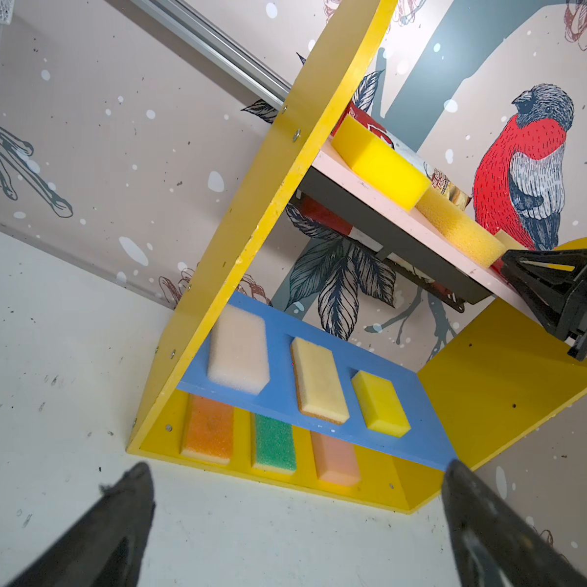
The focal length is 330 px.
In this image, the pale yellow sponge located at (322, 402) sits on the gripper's right.
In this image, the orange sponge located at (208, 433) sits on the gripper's left.
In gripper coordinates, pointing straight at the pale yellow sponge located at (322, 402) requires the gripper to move down.
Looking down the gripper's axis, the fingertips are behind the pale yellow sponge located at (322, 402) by 0.264 m.
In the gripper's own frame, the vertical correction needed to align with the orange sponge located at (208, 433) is 0.291 m down.
